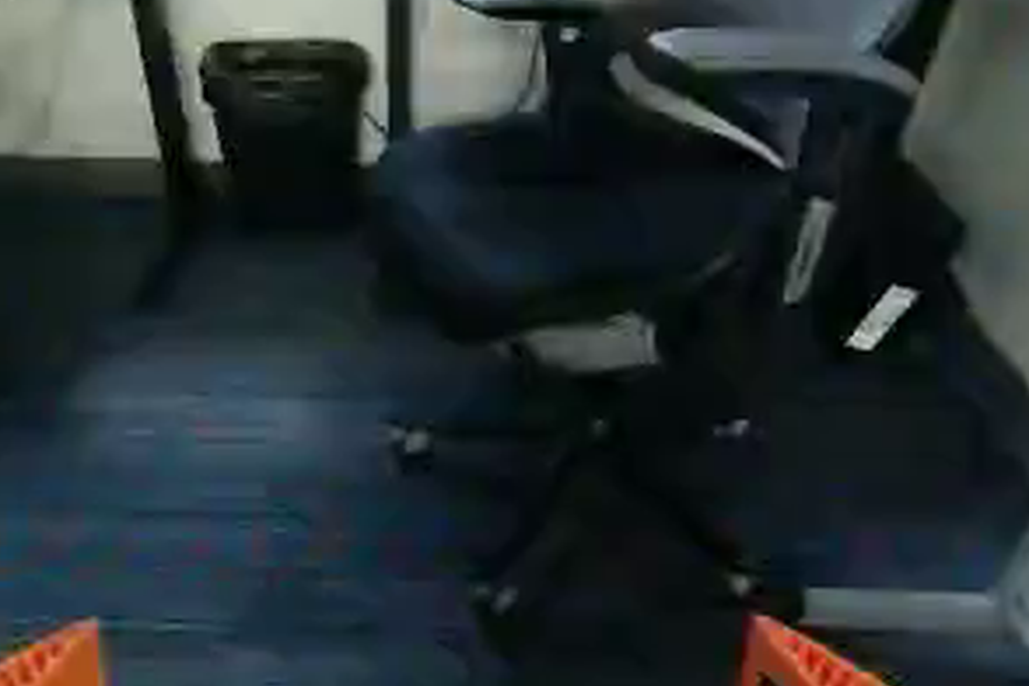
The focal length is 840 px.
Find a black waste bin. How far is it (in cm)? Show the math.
Location: (288, 96)
Edge pixels: (285, 43), (285, 229)
Size in pixels = 229 - 43 = 186 px
Real size: about 41.7 cm
Depth = focal length * real size / size in pixels = 840 * 41.7 / 186 = 188.3 cm
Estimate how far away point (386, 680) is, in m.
1.140
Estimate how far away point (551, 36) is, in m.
1.264
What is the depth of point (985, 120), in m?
1.651
